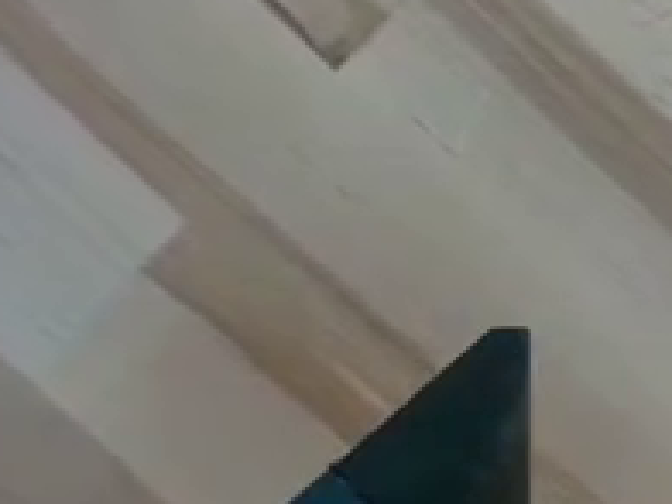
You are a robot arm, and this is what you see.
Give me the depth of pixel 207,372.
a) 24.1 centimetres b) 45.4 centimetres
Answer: a
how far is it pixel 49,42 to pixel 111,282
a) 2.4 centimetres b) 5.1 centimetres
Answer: b
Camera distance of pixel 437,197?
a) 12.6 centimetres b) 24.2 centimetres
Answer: b
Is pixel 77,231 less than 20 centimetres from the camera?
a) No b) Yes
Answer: a
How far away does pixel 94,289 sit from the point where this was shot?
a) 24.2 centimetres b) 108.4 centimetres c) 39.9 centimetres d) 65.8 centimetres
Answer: a
